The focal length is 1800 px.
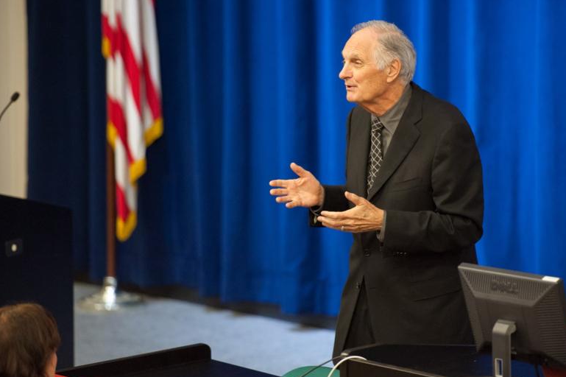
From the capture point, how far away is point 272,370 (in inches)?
342

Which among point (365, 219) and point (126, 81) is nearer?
point (365, 219)

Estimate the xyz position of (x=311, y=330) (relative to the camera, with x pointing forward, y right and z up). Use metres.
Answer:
(10.23, 0.16, -0.81)

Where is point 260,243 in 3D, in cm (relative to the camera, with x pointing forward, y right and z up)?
(1093, -14, -33)

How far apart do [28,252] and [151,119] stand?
4338 millimetres

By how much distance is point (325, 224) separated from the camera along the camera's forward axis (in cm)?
516

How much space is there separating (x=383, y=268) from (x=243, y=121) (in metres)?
5.55

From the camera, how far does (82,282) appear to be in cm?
1299

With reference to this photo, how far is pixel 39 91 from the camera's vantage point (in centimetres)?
1294

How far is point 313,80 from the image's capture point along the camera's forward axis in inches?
402

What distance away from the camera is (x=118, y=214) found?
11.3 metres

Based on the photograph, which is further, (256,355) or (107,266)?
(107,266)

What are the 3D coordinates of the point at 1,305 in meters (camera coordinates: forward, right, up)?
(6.84, -1.07, -0.44)

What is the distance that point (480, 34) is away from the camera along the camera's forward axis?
8740 mm

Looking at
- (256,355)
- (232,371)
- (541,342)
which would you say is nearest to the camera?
(541,342)

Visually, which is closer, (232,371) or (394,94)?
(232,371)

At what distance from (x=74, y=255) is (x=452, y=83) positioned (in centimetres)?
453

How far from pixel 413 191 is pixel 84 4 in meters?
7.51

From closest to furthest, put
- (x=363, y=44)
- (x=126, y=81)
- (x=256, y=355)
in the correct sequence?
1. (x=363, y=44)
2. (x=256, y=355)
3. (x=126, y=81)

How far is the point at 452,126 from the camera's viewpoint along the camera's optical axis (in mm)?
5198

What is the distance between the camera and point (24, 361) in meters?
3.29

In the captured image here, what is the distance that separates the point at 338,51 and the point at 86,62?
315cm

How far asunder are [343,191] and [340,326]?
46 centimetres
